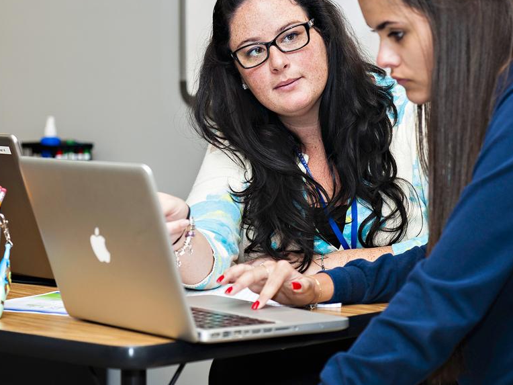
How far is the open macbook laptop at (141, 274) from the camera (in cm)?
167.7
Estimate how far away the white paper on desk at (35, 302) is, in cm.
185.1
